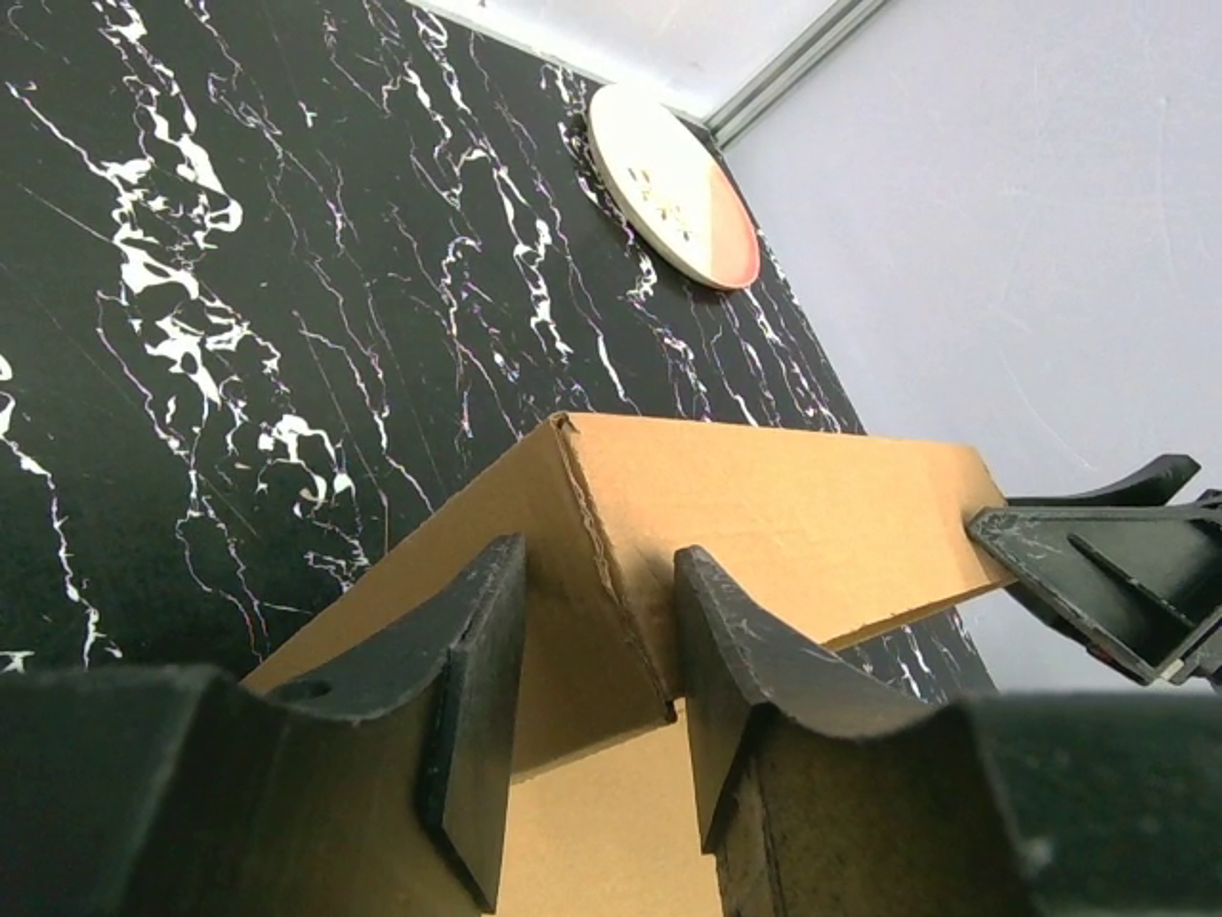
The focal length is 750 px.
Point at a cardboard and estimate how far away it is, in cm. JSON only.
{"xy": [833, 526], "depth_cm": 21.5}
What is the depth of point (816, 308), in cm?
82.1
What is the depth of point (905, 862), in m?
0.043
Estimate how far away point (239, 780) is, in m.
0.040
